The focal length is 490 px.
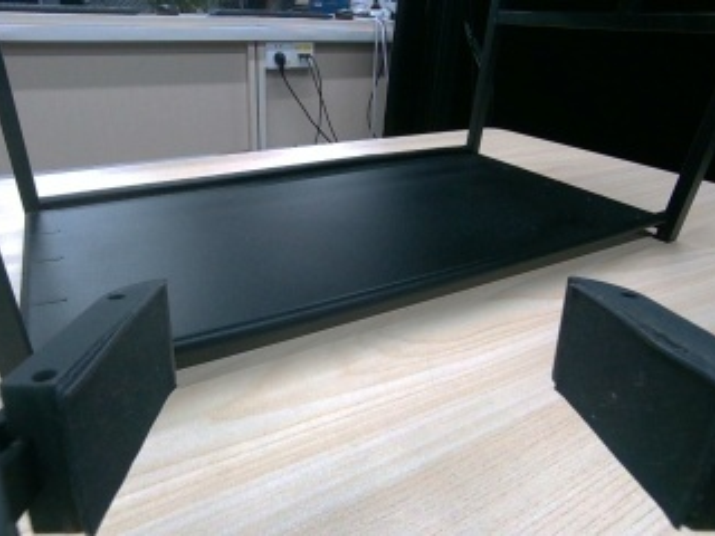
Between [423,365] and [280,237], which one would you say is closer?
[423,365]

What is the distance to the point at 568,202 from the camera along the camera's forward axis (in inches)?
17.06

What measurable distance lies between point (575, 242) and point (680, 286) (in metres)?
0.068

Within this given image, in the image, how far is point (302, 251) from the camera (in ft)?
1.008

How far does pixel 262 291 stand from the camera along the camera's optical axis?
262 millimetres

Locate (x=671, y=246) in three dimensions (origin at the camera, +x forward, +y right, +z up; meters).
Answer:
(0.393, 0.243, 0.017)

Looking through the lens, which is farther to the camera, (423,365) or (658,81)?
(658,81)

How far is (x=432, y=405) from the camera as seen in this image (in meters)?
0.213

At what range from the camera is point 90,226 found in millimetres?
317

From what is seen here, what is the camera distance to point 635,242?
395mm

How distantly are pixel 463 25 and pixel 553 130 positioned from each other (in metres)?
0.430

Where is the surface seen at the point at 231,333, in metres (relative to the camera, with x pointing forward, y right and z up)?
(0.221, -0.059, -0.030)

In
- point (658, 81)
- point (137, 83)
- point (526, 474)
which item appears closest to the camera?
point (526, 474)

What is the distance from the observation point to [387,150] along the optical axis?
56.5 cm

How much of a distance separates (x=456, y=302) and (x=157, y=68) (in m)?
1.370

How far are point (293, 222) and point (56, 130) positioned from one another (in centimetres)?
126.2

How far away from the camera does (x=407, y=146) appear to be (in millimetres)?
591

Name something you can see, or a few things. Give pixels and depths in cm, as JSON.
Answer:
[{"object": "bottom shelf", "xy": [322, 237], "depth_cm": 32.7}]
